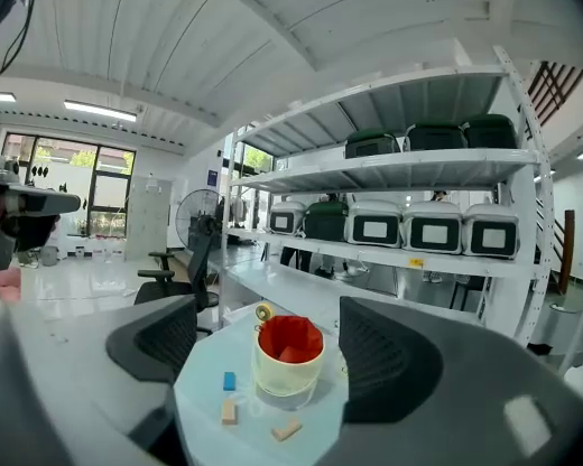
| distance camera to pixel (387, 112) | 0.86 metres |
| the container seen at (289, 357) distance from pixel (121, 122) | 4.43 metres |
